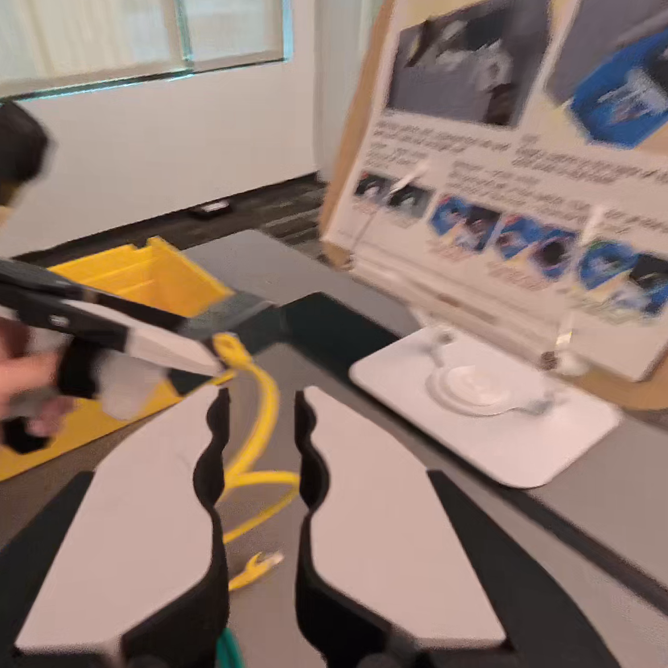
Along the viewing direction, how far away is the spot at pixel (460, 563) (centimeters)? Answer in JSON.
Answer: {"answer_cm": 7}
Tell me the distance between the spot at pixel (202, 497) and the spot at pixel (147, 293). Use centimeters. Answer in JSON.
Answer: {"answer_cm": 57}
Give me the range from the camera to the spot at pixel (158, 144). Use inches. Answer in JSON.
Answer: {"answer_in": 113}
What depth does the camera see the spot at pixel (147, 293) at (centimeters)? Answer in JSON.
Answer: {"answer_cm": 60}
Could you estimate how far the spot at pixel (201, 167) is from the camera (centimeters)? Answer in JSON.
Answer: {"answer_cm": 312}
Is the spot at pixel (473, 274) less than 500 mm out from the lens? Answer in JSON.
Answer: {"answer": true}
